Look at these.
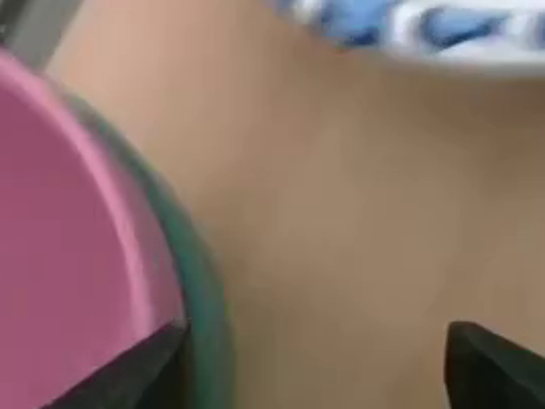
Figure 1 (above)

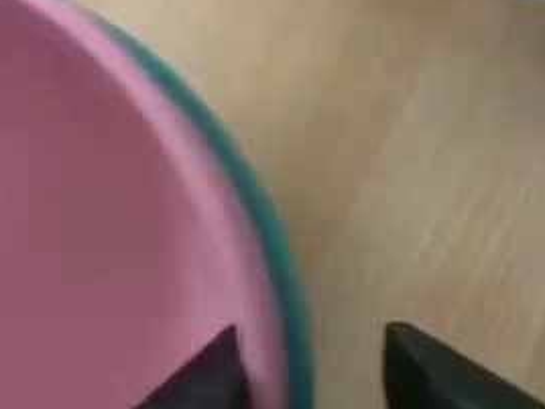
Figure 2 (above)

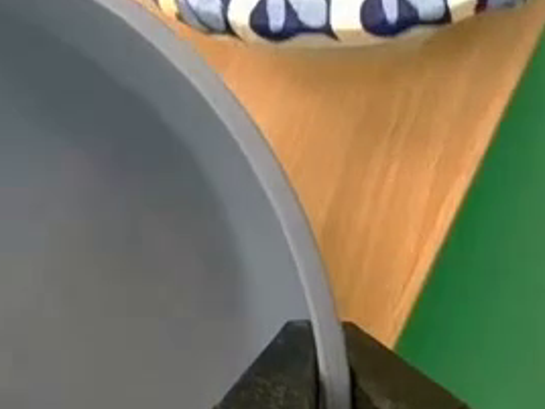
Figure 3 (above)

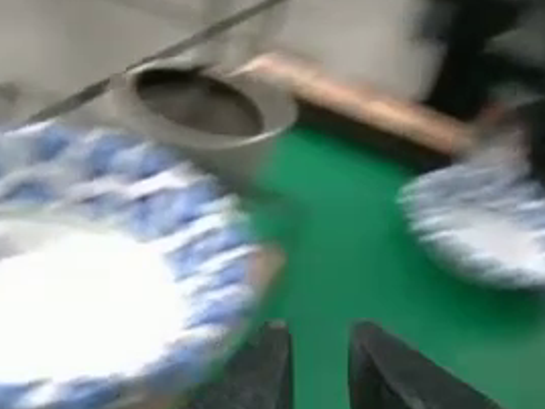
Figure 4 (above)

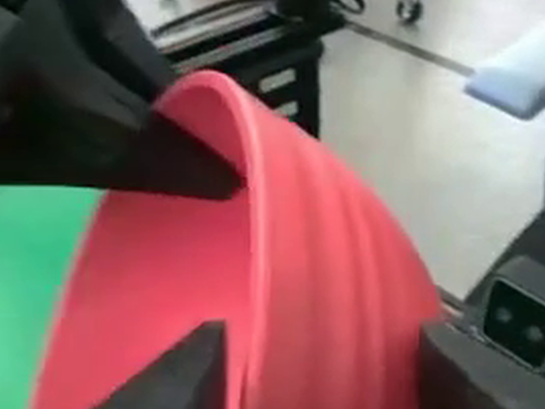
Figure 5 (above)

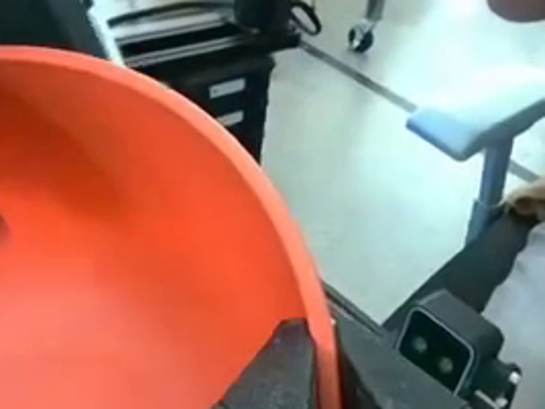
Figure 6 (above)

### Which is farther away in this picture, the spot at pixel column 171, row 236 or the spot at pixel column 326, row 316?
The farther one is the spot at pixel column 171, row 236.

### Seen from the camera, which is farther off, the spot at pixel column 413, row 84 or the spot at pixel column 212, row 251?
Farther: the spot at pixel column 413, row 84

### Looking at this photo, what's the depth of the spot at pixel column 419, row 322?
Depth: 358 mm.

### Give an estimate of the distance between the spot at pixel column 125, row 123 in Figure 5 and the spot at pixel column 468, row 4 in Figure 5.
Roughly 3365 mm in a straight line.

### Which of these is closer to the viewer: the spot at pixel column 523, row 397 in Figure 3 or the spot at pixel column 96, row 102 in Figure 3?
The nearer one is the spot at pixel column 96, row 102 in Figure 3.

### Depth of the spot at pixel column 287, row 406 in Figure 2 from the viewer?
Maybe 85 mm.

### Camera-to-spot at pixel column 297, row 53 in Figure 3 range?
It's 221 mm away.

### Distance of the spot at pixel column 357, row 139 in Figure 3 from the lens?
Approximately 213 mm.

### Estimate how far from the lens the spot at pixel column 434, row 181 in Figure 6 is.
About 2297 mm.

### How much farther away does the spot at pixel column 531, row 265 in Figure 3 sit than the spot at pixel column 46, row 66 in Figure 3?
The spot at pixel column 531, row 265 in Figure 3 is 211 mm farther back.

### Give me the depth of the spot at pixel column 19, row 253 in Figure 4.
It's about 306 mm away.

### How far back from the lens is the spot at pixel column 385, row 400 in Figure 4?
82 mm, roughly.

